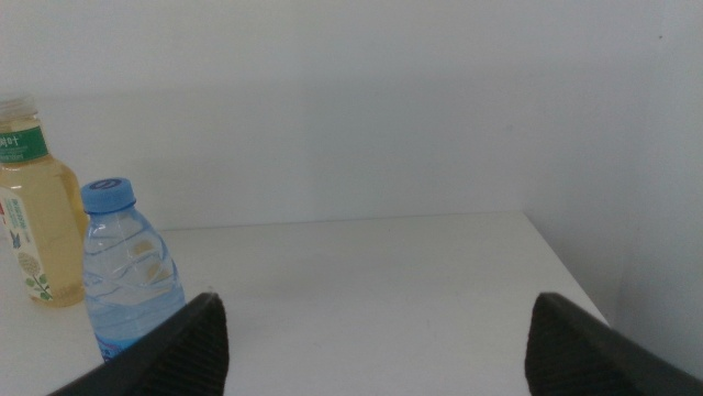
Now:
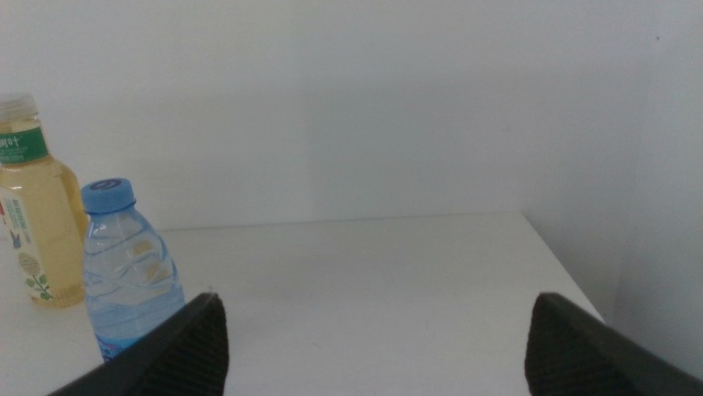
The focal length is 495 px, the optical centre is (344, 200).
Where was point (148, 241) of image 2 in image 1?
[148, 241]
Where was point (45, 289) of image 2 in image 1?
[45, 289]
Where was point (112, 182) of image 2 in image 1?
[112, 181]
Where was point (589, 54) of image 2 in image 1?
[591, 53]
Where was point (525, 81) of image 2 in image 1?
[527, 81]
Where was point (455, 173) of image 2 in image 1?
[456, 172]
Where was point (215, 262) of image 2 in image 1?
[216, 262]
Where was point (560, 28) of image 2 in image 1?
[562, 27]
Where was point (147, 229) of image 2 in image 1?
[147, 229]
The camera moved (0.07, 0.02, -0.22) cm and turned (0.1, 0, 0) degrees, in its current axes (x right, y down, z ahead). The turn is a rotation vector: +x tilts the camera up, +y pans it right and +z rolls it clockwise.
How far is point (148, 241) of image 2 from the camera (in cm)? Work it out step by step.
Match in image 1: (148, 241)
Lens distortion: small
Corrected for the turn = (148, 241) rotated by (-0.1, 0, 0) degrees = (148, 242)
Shift in y = 242 − 241 = 1 px, too small to triangulate
Depth ≈ 34.7 cm
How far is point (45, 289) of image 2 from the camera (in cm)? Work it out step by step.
Match in image 1: (45, 289)
Lens distortion: small
Corrected for the turn = (45, 289) rotated by (-0.1, 0, 0) degrees = (45, 290)
Shift in y = 290 − 289 = 1 px, too small to triangulate
Depth ≈ 49.0 cm
